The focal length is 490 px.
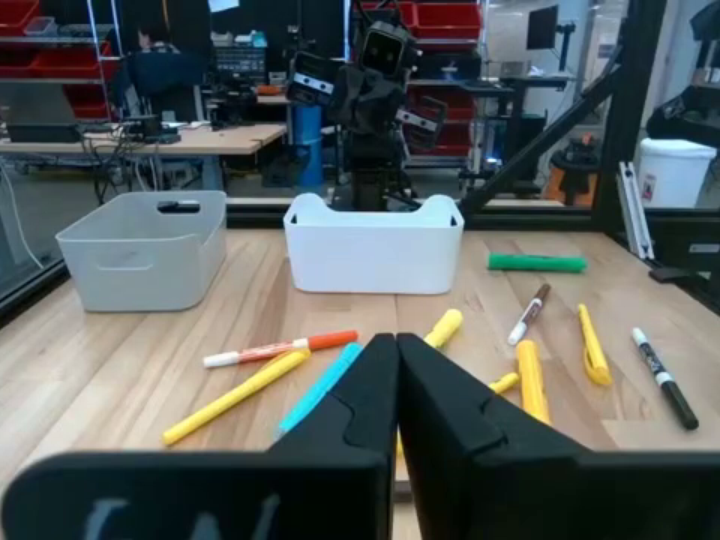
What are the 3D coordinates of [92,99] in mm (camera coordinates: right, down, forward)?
(-2489, -1582, 4468)

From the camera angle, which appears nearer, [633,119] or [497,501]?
[497,501]

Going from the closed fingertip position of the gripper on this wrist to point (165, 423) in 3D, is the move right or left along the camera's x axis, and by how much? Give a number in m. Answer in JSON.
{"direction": "left", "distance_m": 0.150}

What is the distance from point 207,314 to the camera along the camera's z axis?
0.502 metres

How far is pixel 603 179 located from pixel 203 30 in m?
4.393

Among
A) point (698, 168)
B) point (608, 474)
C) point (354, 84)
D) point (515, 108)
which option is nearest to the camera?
point (608, 474)

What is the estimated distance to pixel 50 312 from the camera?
1.655ft

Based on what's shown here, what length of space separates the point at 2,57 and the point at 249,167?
11.145 ft

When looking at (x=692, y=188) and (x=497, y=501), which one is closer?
(x=497, y=501)

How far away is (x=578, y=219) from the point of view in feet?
2.470

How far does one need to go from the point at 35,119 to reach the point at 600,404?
8.232ft

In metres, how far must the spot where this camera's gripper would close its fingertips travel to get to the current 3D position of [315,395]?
0.262

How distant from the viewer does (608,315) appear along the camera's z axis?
1.648ft

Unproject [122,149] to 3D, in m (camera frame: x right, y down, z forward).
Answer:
(-0.947, -0.481, 1.919)

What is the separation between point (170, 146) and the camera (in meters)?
1.958

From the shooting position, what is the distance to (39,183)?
387.9cm

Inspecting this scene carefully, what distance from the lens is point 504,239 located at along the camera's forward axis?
0.721 meters

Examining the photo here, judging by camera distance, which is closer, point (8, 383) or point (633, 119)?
point (8, 383)

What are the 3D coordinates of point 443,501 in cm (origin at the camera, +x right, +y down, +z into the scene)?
(1.2, 3.5, 7.2)

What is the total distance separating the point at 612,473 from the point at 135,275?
0.509 m

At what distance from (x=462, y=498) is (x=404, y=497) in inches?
9.83

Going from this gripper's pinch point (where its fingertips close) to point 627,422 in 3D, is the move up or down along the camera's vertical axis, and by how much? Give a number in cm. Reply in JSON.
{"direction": "down", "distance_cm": 9.0}

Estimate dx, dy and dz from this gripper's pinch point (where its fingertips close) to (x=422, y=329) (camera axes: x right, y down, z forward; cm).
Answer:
(5.1, 3.7, 36.4)

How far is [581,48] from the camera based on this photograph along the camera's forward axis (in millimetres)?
4181

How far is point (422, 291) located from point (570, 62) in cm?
445.1

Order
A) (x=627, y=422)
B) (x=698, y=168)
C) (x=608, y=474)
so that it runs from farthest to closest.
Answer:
(x=698, y=168), (x=627, y=422), (x=608, y=474)

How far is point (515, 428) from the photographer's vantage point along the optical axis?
64mm
